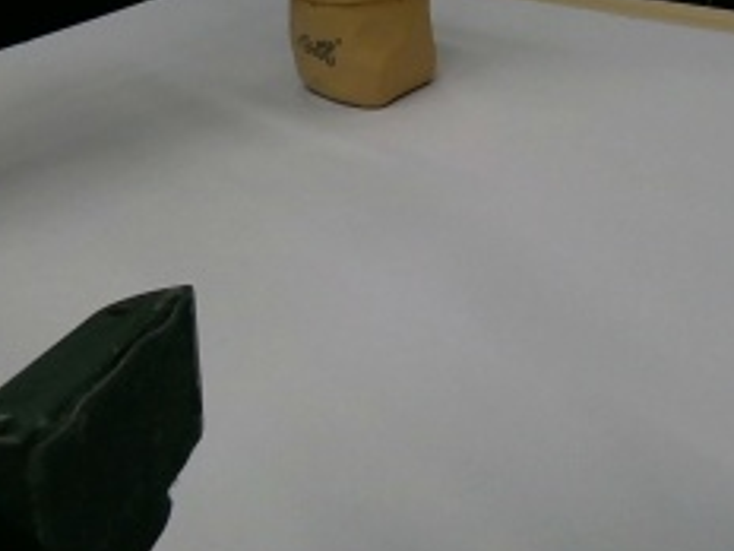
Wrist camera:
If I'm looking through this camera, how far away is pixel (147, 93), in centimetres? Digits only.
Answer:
44.0
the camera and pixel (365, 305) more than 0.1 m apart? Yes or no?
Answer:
Yes.
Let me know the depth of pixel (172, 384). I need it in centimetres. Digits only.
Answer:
8.2
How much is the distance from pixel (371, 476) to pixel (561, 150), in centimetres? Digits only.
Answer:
18.6
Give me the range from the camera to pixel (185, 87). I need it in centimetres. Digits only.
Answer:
44.1
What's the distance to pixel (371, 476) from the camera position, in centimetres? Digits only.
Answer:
19.8
